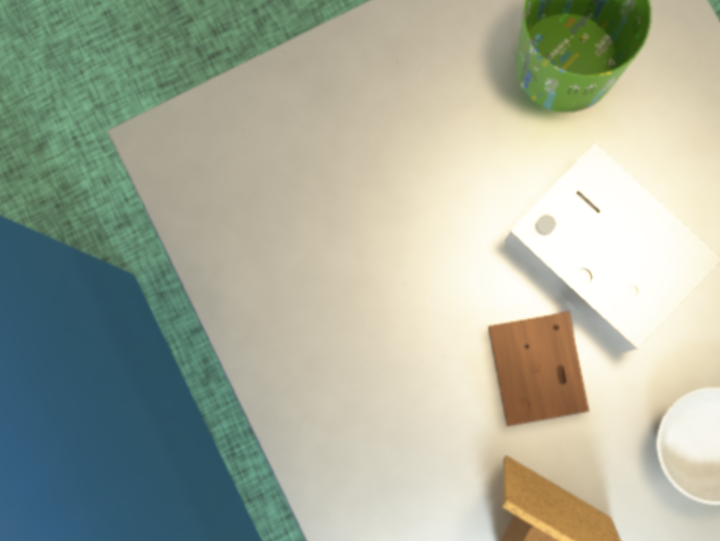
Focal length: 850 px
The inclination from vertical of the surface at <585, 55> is 90 deg.
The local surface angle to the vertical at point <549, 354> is 90 deg.
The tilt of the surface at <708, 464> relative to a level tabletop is 0 deg.
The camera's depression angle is 80 deg.
